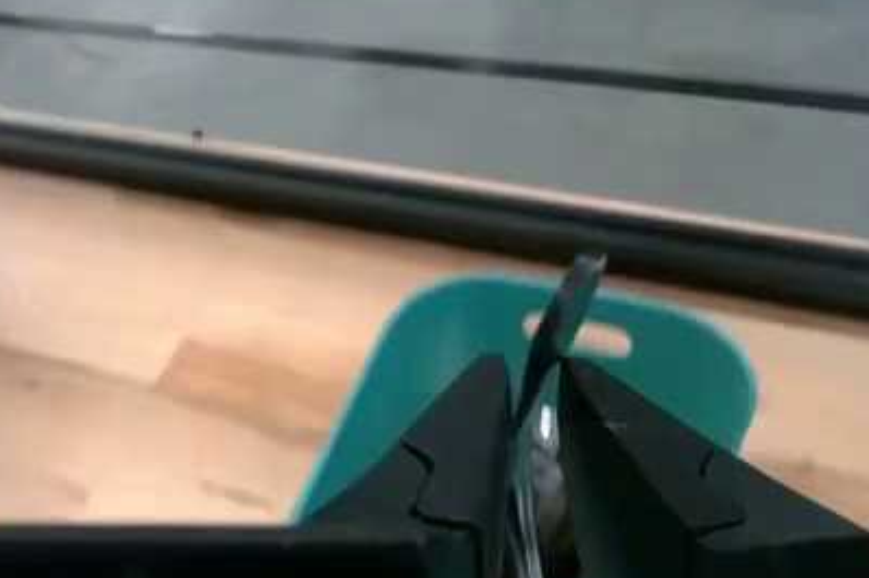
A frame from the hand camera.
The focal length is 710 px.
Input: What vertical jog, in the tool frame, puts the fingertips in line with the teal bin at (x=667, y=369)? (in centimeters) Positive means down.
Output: 4.7
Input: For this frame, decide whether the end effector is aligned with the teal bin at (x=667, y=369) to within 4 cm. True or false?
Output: false
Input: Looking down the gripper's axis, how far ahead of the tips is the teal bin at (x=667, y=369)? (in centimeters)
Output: 9.1
